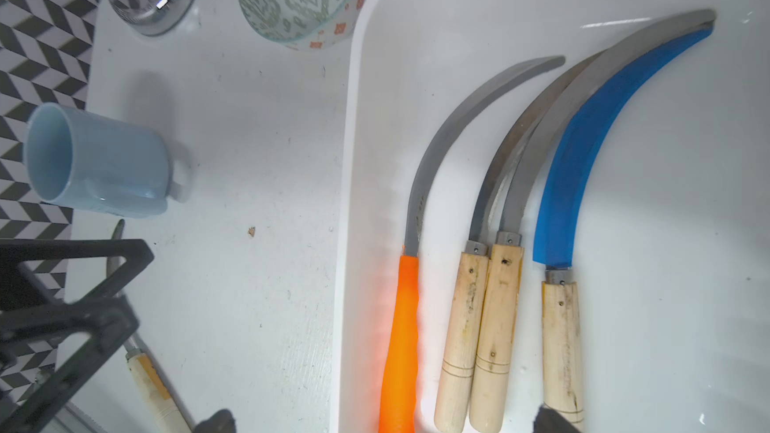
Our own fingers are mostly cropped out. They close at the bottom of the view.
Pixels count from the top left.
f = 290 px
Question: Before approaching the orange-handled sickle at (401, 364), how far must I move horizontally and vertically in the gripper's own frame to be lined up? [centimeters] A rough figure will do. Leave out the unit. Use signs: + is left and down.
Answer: [-3, 10]

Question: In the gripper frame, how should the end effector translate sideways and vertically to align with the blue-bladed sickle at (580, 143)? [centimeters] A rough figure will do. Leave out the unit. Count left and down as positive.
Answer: [-14, -6]

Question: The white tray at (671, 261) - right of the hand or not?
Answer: Yes.

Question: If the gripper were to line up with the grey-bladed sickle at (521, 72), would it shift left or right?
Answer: right

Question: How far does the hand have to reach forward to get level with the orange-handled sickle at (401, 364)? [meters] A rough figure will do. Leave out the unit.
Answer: 0.12

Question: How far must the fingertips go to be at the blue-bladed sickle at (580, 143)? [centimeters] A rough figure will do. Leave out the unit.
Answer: 21

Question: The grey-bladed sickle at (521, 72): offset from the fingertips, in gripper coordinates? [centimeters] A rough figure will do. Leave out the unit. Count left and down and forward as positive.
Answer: [-11, -10, 18]

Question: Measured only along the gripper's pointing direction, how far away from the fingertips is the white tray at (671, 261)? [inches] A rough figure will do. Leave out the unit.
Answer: 4

